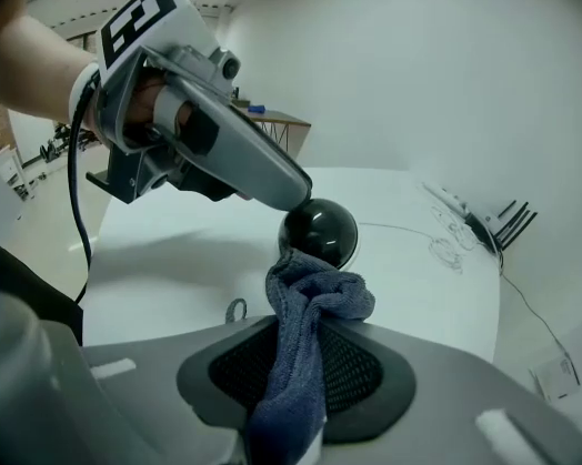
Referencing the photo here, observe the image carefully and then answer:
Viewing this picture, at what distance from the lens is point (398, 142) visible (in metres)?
0.802

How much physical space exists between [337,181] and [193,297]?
422 millimetres

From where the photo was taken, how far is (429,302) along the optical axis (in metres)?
0.208

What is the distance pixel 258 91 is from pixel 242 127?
2.439 m

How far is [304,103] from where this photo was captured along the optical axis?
125.6 cm

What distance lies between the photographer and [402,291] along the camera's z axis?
219 millimetres

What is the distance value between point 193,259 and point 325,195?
0.292 meters

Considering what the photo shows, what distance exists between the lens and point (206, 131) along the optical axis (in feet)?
0.234

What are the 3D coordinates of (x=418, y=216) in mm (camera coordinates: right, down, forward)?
(364, -46, 407)

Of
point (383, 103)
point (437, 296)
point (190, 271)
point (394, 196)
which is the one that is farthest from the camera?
point (383, 103)

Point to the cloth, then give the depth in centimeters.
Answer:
[321,290], 10.9 centimeters

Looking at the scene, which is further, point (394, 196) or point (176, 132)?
point (394, 196)

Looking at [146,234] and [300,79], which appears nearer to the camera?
[146,234]

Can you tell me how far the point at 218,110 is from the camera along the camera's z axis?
0.068m

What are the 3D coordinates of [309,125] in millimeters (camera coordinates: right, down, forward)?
(149, -920, 1302)

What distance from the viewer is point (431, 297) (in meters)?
0.215

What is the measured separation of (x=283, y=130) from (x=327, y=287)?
1662 millimetres

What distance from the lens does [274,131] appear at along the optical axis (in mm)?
1554
